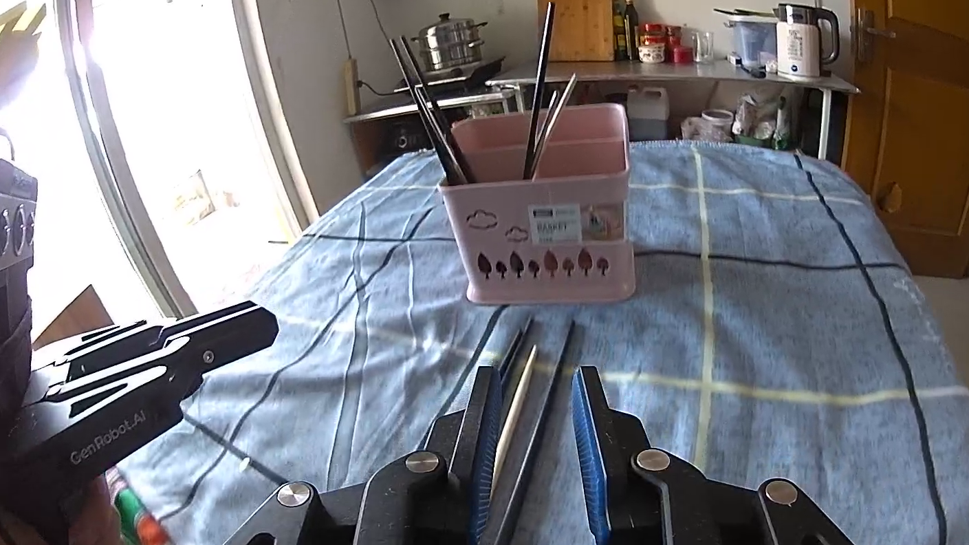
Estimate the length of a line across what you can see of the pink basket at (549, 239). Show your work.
True span ~ 13.8 cm
Edges: (447, 211), (626, 201)
Span in the image = sqrt((626 - 447)**2 + (211 - 201)**2) = 179 px
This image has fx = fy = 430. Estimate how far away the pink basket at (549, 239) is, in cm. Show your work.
Depth = focal length * true span / span in the image = 430 * 13.8 / 179 = 33.2 cm
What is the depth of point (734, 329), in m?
0.289
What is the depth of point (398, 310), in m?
0.373
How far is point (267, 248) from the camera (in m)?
2.152
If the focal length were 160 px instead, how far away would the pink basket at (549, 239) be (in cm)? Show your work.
Depth = focal length * true span / span in the image = 160 * 13.8 / 179 = 12.3 cm
